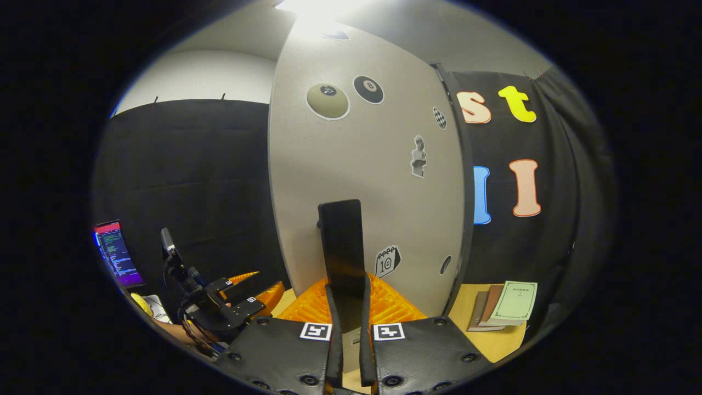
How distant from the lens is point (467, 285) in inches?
23.20

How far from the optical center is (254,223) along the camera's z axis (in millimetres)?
814

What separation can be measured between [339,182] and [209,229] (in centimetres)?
84.0

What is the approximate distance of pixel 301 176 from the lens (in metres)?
0.121

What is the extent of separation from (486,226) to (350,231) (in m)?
0.766

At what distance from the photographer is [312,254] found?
0.125 m

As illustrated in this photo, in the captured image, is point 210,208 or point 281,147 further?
point 210,208

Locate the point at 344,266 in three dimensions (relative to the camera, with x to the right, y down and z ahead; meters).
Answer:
(-0.005, 0.050, 0.111)

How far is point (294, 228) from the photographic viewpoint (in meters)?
0.118

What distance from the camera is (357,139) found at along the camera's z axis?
0.472 feet

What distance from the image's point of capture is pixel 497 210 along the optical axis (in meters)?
0.568

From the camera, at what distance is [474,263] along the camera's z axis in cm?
60.8

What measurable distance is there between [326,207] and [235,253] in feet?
2.988

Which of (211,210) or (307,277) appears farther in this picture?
(211,210)

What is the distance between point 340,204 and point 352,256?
0.041 meters

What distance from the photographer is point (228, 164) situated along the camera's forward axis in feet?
2.275

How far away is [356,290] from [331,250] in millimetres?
44

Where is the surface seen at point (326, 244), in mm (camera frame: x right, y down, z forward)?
(-16, 31, 106)

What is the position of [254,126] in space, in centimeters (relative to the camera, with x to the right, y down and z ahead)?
(-53.9, -47.1, 77.6)

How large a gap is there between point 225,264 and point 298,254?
35.36 inches

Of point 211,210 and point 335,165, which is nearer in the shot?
point 335,165
